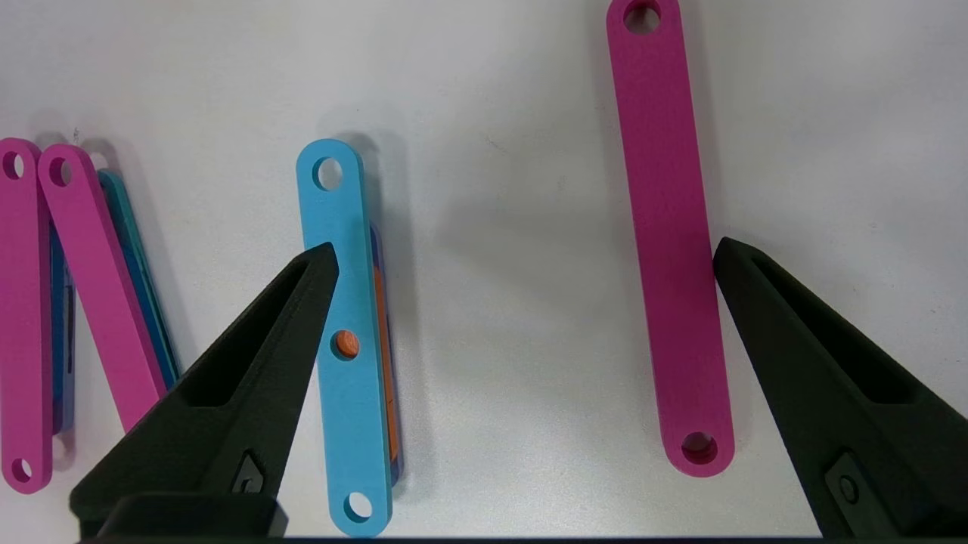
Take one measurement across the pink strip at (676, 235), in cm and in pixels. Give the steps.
Actual size: about 1.8 cm
Edges: (636, 241), (708, 232)
Size in the image = sqrt((708 - 636)^2 + (241 - 232)^2) = 73 px
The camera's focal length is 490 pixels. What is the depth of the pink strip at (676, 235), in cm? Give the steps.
Depth = focal length * actual size / size in the image = 490 * 1.8 / 73 = 12.1 cm
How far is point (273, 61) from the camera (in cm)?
15.3
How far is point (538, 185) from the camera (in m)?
0.139
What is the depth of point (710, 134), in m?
0.127
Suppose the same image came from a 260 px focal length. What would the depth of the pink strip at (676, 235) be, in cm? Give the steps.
Depth = focal length * actual size / size in the image = 260 * 1.8 / 73 = 6.4 cm
